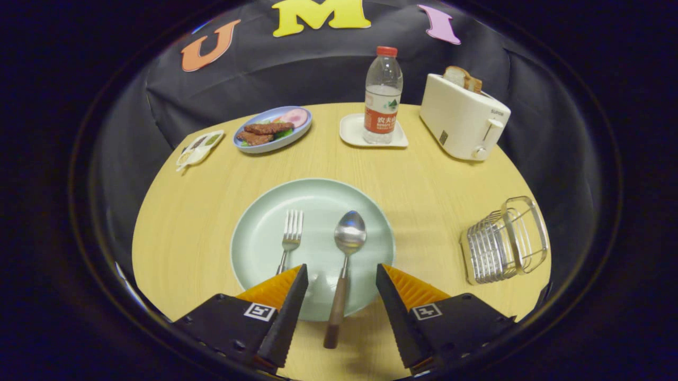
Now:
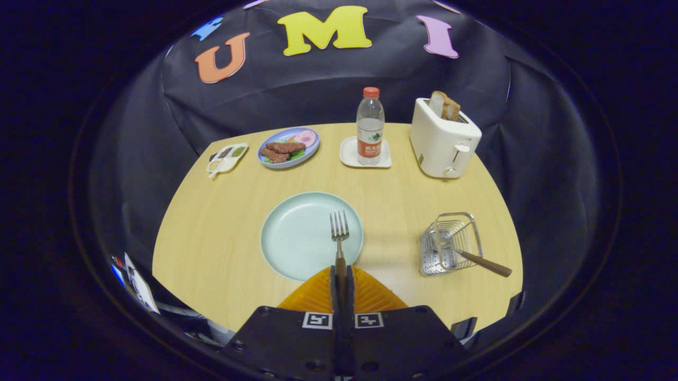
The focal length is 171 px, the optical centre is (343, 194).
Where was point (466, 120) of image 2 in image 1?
[489, 97]
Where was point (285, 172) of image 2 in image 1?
[267, 158]
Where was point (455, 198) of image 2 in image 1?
[486, 184]
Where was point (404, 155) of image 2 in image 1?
[420, 135]
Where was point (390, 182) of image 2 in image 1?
[410, 165]
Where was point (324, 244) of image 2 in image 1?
[333, 258]
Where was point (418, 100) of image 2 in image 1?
[431, 75]
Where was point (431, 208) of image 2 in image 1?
[466, 197]
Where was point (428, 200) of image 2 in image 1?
[460, 186]
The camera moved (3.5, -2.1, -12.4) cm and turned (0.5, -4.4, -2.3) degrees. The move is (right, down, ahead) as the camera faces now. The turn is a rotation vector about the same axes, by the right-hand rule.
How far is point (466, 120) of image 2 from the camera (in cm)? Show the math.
In image 1: (489, 97)
Lens distortion: too large to triangulate
Estimated depth ≈ 28.9 cm
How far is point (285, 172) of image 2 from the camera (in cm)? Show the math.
In image 1: (267, 158)
Lens distortion: too large to triangulate
Estimated depth ≈ 46.2 cm
